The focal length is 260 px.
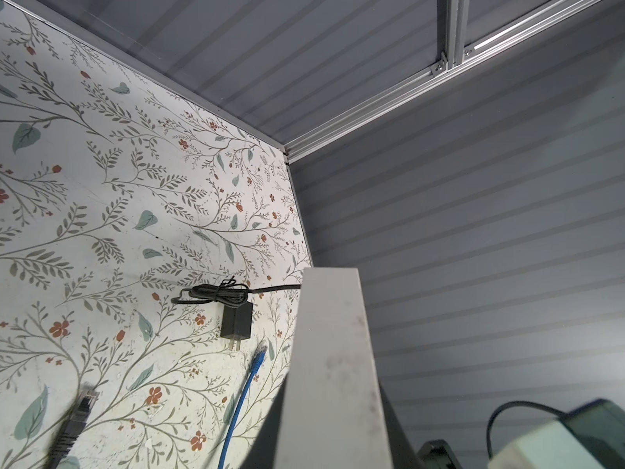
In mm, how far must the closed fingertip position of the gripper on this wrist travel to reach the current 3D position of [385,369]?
644

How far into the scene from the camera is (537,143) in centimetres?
52.0

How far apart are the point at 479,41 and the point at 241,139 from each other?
0.550m

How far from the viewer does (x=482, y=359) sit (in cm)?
55.6

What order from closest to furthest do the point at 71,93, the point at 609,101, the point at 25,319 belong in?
the point at 25,319
the point at 71,93
the point at 609,101

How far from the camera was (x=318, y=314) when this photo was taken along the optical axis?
85 mm

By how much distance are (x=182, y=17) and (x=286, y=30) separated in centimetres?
15.1

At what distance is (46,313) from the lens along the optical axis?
0.236 meters

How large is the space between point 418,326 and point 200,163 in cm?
56.6

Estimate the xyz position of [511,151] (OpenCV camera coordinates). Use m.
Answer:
(0.431, -0.167, 0.541)

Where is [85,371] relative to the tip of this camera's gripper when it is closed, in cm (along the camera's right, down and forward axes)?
(-20.6, 6.2, 15.2)

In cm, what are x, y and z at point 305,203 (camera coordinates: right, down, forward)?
(-1.8, -8.5, 77.2)

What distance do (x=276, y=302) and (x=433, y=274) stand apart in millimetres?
370

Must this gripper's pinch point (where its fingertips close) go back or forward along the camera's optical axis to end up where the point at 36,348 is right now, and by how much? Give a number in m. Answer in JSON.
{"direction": "forward", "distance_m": 0.131}

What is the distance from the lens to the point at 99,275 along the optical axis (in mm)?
276

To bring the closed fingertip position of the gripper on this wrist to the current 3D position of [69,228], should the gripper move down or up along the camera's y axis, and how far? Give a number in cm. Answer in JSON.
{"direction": "up", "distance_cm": 5.6}

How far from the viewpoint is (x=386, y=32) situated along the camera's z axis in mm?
478

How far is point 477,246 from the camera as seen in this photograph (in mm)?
565

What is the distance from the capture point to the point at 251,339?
424 mm

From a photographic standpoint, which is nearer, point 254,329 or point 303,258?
point 254,329

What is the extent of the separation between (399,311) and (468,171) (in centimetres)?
34.8

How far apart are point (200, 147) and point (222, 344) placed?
0.969ft

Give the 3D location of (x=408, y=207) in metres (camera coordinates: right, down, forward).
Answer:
(0.239, -0.062, 0.637)

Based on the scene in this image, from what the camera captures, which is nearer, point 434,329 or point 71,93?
point 71,93

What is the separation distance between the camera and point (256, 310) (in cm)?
45.0

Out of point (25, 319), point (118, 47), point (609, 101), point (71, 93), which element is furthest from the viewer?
point (609, 101)

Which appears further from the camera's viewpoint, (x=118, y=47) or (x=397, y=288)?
(x=397, y=288)
